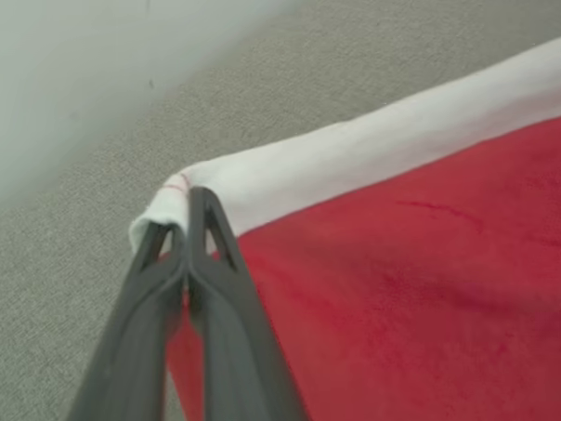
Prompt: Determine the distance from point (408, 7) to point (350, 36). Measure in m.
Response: That's roughly 0.056 m.

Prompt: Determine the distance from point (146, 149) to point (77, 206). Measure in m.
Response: That's roughly 0.054 m.

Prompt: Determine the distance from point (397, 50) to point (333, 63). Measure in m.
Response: That's roughly 0.042 m.

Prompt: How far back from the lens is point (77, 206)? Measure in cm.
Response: 22.2 cm.

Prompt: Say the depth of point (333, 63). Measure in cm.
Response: The depth is 30.1 cm.

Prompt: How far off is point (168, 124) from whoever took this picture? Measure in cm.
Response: Close to 26.8 cm.

